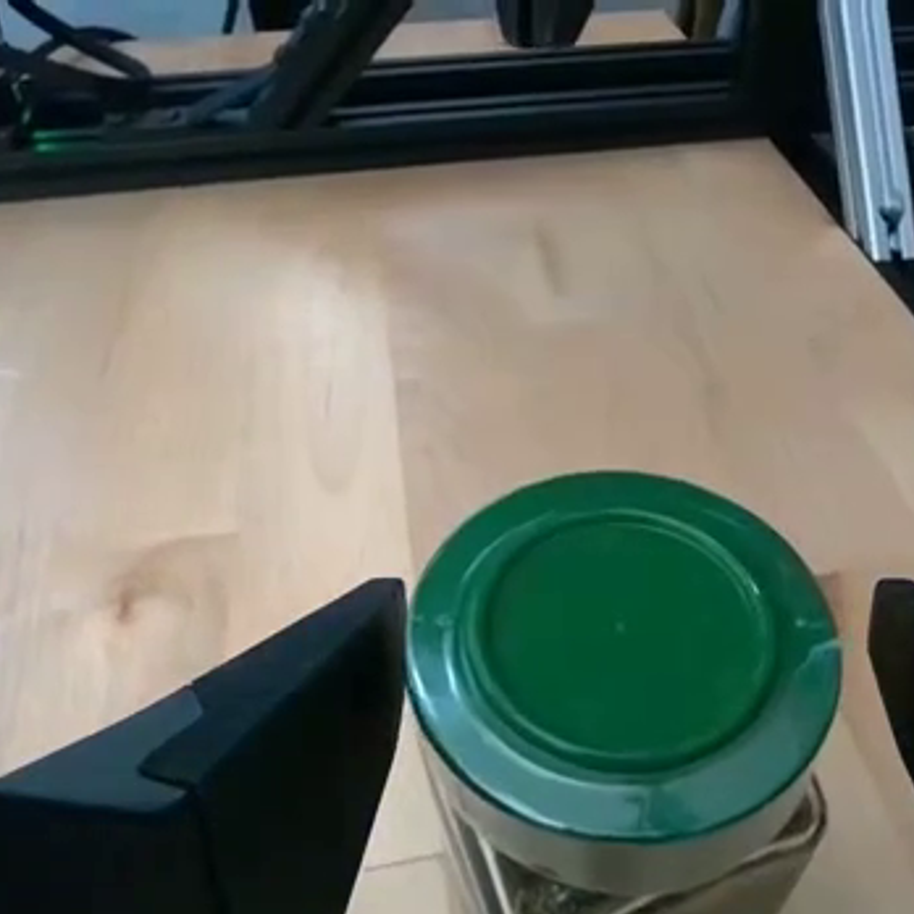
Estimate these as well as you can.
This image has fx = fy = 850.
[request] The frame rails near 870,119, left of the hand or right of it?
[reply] right
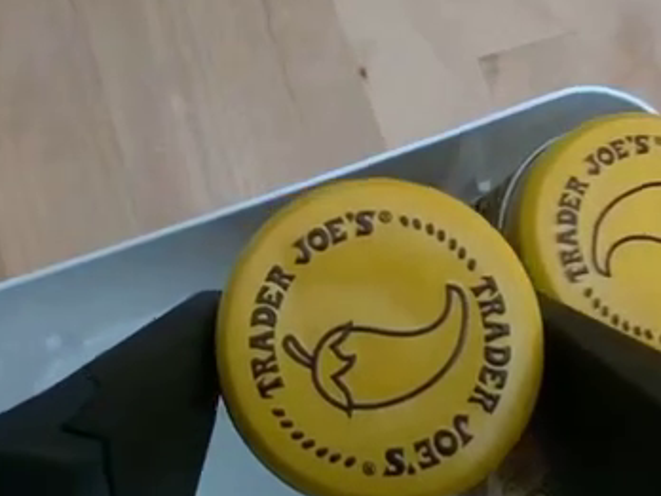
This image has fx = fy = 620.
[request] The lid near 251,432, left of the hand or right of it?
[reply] left
